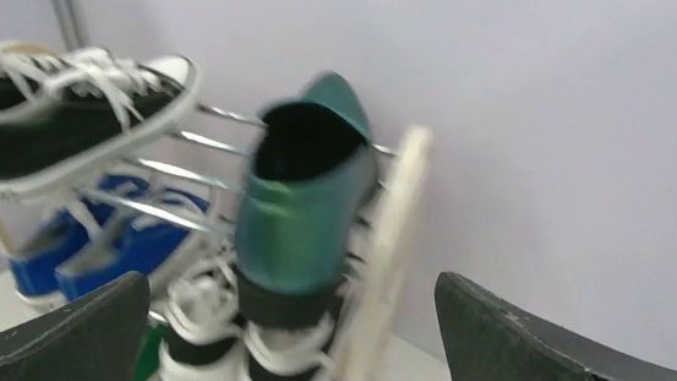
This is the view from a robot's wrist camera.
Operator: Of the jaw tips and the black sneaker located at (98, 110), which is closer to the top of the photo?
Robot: the black sneaker located at (98, 110)
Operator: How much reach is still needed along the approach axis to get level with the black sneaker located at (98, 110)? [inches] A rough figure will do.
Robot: 11
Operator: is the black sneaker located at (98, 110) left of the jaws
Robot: yes
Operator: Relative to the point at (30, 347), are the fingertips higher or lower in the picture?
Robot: higher
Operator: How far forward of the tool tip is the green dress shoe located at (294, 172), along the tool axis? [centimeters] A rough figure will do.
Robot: 17
